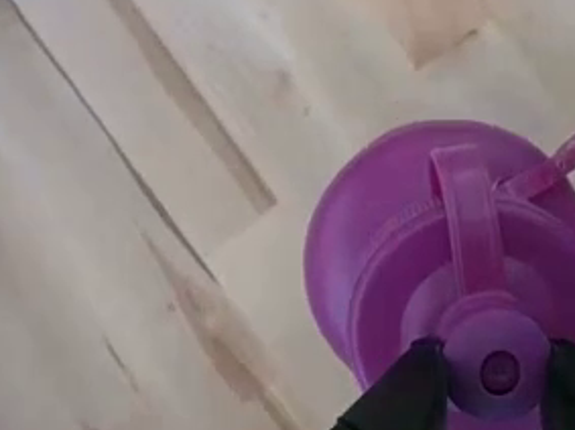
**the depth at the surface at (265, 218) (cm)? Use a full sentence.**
The z-distance from the camera to the surface at (265, 218) is 30.9 cm.

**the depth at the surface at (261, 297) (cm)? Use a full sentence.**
The z-distance from the camera to the surface at (261, 297) is 30.6 cm.

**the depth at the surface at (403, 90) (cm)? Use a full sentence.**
The z-distance from the camera to the surface at (403, 90) is 30.3 cm.

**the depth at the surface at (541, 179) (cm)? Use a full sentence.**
The z-distance from the camera to the surface at (541, 179) is 13.7 cm.

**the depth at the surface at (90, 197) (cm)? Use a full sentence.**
The z-distance from the camera to the surface at (90, 197) is 32.3 cm.

